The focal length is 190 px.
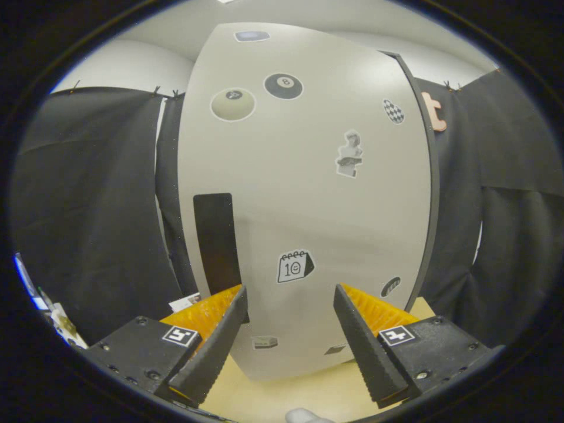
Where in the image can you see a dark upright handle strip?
(215, 241)

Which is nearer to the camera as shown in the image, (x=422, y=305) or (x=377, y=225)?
(x=377, y=225)

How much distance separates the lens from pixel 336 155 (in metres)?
0.189

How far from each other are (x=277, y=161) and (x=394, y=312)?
168mm

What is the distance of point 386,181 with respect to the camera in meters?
0.214

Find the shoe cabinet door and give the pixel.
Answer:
(309,194)

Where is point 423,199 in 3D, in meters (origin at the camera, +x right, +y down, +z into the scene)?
(0.221, -0.024, 0.242)

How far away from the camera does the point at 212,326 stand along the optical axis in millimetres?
86

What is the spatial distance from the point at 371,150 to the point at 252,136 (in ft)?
0.448

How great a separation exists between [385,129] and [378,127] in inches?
0.52

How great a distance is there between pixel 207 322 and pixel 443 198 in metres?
1.018

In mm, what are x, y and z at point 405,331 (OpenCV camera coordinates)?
(62, 68, 62)

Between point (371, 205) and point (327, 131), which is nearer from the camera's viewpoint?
point (327, 131)

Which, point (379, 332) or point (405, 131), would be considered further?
point (405, 131)

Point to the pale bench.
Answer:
[281, 390]

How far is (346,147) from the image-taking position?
191 mm

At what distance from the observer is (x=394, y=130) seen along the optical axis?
0.680 feet

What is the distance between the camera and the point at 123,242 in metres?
0.757

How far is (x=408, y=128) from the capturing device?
0.215 metres

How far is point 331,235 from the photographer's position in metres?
0.203
